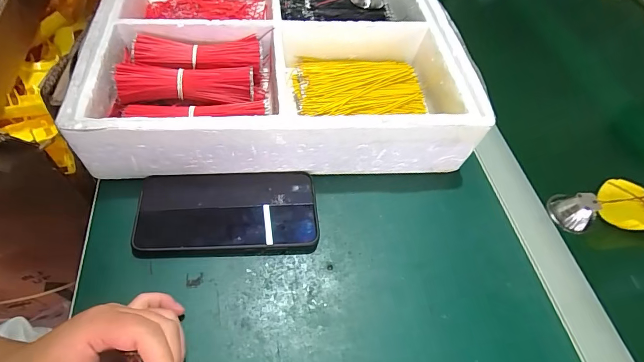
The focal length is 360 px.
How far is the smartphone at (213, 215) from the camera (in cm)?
34.2
